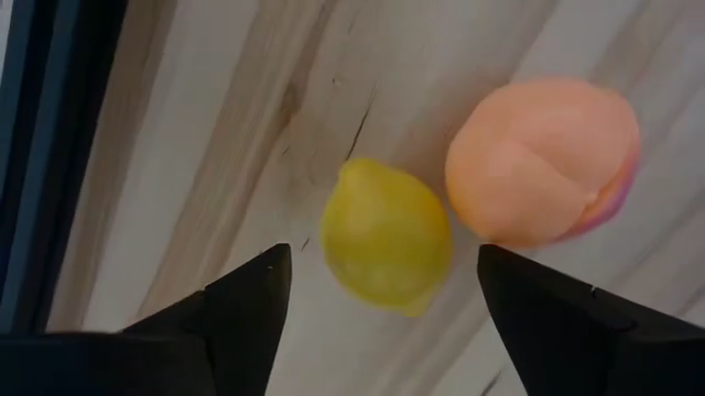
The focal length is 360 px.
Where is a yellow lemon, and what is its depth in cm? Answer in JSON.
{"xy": [386, 229], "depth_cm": 10.6}
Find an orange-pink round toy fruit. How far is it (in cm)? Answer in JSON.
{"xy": [542, 161], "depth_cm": 9.2}
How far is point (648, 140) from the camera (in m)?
0.129
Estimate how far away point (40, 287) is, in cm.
15.4
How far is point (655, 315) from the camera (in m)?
0.064
